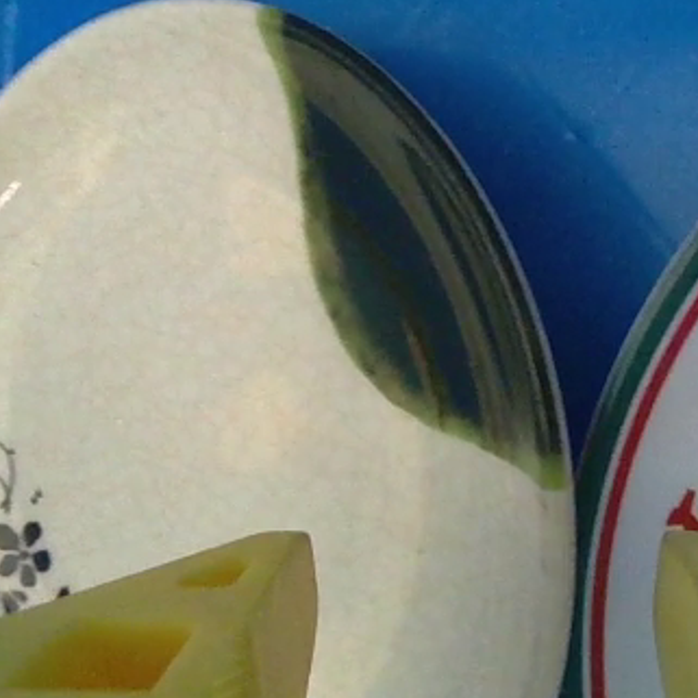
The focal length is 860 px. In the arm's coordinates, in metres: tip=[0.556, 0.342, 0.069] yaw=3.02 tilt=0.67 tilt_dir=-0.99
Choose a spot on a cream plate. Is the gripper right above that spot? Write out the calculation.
Cream plate: at (175, 335)
Going straight down, the gripper lands at: (536, 543)
Offset right in the image ≈ -0.070 m
Offset up in the image ≈ 0.023 m
Image right, in the arm's axes = (cos(yaw), sin(yaw)) = (cos(3.02), sin(3.02)) = (-0.993, 0.121)
Image up, in the arm's axes = (-sin(yaw), cos(yaw)) = (-0.121, -0.993)
Move = offset right * image right + offset up * image up = -0.070 * (-0.993, 0.121) + 0.023 * (-0.121, -0.993) = (0.067, -0.031) m
New position = tip + move = (0.556, 0.342) + (0.067, -0.031) = (0.623, 0.311) m
Distance to move = sqrt(0.067^2 + (-0.031)^2) = 0.074 m
Lined up (within 0.02 m)? 0.074 >= 0.02, so no
